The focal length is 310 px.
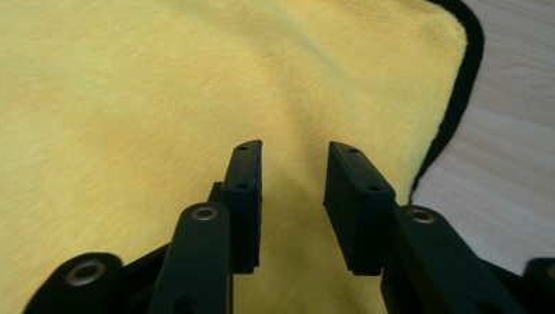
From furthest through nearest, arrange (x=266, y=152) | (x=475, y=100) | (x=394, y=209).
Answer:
(x=475, y=100)
(x=266, y=152)
(x=394, y=209)

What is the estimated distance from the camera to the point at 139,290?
0.062m

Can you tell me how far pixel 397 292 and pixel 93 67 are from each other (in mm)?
158

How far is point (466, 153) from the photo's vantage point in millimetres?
136

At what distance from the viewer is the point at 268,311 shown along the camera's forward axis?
0.102 m

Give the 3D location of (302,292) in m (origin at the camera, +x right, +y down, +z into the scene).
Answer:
(0.008, 0.047, 0.105)

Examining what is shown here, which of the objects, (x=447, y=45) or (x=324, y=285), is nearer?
(x=324, y=285)

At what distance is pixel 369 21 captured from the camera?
0.174m

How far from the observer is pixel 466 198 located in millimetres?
126

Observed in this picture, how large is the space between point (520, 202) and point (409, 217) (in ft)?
0.297

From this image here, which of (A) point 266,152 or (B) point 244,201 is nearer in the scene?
(B) point 244,201

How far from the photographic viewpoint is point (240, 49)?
157mm

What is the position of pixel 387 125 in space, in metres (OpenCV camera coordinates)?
(0.050, -0.015, 0.141)

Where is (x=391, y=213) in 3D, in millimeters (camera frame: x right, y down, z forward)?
(27, 14, 73)

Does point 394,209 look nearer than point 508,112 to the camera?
Yes

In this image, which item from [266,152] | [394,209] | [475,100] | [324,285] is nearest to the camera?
[394,209]

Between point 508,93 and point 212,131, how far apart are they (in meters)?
0.148

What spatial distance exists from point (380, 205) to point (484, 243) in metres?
0.074

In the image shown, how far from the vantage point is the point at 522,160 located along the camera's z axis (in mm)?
137

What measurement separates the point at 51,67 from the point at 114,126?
50 millimetres

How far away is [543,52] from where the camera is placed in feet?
0.563

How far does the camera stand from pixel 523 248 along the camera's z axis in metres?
0.118

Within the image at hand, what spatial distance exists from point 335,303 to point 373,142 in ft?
0.226
